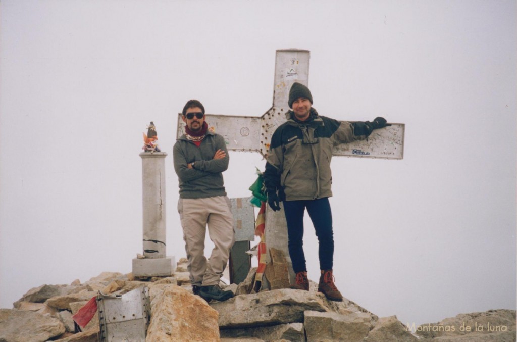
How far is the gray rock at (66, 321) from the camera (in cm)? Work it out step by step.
Edges: (61, 310), (73, 332)
Real size ~ 31.2 cm
Apparent size = sqrt((73 - 61)**2 + (332 - 310)**2) = 25 px
Focal length ~ 520 px
Distance = focal length * real size / apparent size = 520 * 31.2 / 25 = 649.0 cm
